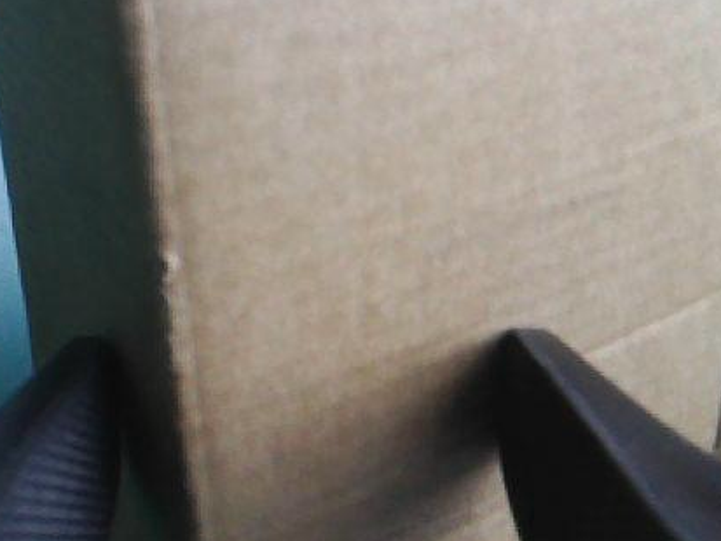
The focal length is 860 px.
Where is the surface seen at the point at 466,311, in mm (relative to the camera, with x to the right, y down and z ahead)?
(14, 5, 117)

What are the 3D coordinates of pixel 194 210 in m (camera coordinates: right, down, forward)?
(-0.017, -0.006, 0.088)

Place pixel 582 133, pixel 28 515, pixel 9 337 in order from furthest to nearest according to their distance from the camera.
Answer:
pixel 9 337
pixel 582 133
pixel 28 515

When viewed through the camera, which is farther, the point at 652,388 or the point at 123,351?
the point at 652,388

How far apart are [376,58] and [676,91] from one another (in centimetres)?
5.5

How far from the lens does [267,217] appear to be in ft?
0.31

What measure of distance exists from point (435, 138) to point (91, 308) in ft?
0.17

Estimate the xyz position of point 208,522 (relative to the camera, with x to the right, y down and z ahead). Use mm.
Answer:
(-18, 29, 104)

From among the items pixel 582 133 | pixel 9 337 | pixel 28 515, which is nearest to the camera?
pixel 28 515

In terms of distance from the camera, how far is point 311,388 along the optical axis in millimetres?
106

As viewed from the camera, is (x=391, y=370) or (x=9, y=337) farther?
(x=9, y=337)

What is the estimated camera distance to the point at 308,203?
0.316 feet

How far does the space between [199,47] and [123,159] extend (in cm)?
1.5

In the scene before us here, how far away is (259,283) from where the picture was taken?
0.316ft

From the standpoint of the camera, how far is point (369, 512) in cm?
11.9

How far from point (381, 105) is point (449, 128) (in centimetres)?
1.1

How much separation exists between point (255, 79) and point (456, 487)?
6.9 centimetres

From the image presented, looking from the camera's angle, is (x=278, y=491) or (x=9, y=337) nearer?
(x=278, y=491)

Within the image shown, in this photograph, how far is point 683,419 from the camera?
0.16 m

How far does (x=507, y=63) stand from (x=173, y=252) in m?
0.05

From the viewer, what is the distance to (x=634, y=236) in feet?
0.44

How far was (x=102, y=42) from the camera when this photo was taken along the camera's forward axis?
3.31 inches

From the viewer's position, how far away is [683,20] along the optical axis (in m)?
0.12
